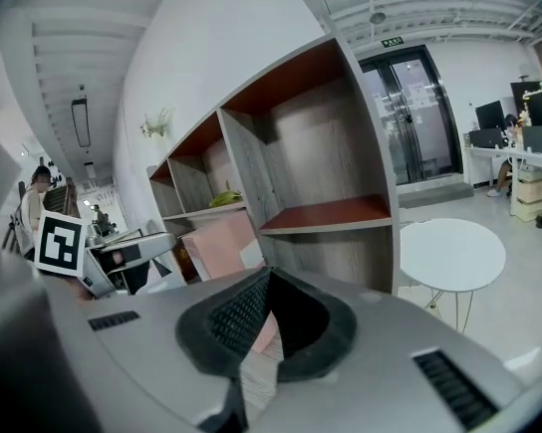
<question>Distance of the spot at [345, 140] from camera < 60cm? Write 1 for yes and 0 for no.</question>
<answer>1</answer>
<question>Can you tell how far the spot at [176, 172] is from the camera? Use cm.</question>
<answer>Roughly 46.2cm.</answer>
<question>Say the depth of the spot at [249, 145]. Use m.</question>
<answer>Roughly 0.322m.</answer>
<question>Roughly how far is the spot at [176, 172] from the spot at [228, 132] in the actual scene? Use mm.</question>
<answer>Roughly 310mm.</answer>
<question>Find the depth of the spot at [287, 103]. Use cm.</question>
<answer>Roughly 30.0cm.</answer>
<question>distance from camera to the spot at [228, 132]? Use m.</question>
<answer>Roughly 0.271m.</answer>
